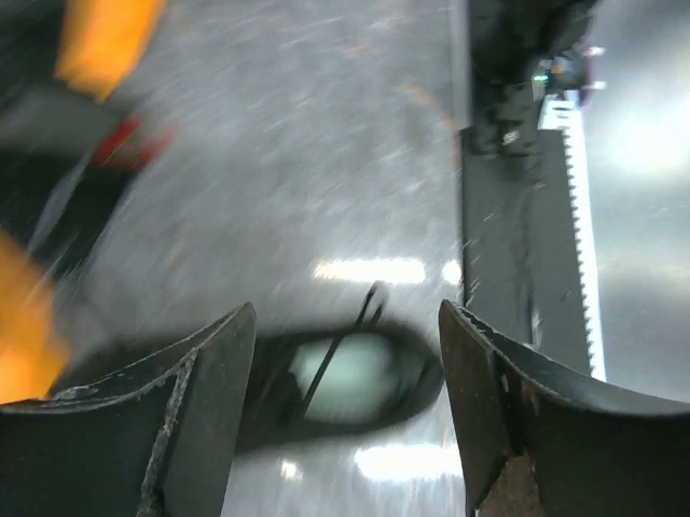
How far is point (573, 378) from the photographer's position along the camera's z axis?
87 millimetres

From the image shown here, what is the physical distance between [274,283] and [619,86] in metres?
0.423

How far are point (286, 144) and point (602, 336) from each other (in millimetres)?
345

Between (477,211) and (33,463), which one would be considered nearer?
(33,463)

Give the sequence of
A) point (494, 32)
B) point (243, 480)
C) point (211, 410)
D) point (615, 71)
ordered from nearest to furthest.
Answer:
point (211, 410), point (243, 480), point (494, 32), point (615, 71)

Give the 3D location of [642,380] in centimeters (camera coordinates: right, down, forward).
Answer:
(27.0, 11.2, 38.8)

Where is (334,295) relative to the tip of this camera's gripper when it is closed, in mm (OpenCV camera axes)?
(-13, 13, 222)

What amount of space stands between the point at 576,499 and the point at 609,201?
437 mm

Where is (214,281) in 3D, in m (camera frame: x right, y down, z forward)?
(-0.117, 0.018, 0.360)

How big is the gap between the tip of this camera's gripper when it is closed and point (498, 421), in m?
0.072

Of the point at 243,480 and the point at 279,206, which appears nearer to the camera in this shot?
the point at 243,480

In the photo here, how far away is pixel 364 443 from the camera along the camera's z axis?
35.0cm

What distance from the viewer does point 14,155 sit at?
0.139 metres

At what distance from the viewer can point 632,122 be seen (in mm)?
446

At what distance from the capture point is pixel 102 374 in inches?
11.22

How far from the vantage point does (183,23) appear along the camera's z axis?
40.4 cm

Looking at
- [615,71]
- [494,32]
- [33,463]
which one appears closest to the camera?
[33,463]

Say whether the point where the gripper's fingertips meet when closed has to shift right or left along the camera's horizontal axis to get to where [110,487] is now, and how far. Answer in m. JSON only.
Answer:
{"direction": "left", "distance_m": 0.035}

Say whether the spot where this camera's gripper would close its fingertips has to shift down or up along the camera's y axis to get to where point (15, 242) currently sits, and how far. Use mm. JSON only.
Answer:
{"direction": "up", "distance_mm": 25}

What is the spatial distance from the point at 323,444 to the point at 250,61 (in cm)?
35.6

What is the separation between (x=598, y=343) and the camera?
390 mm

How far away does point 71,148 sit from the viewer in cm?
14.5

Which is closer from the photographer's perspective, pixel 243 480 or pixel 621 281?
pixel 243 480

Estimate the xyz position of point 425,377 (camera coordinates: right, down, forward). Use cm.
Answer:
(4.6, 7.3, 26.2)

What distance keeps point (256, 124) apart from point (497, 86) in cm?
24.1

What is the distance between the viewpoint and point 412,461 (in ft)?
1.154

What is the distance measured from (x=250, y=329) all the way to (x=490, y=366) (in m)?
0.076
